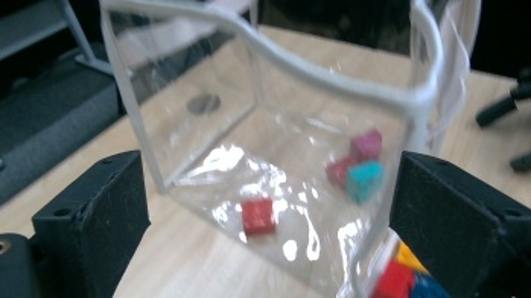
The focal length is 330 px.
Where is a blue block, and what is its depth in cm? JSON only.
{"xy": [364, 175], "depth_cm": 33.5}
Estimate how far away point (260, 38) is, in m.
0.170
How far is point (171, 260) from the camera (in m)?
0.326
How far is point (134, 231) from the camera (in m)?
0.094
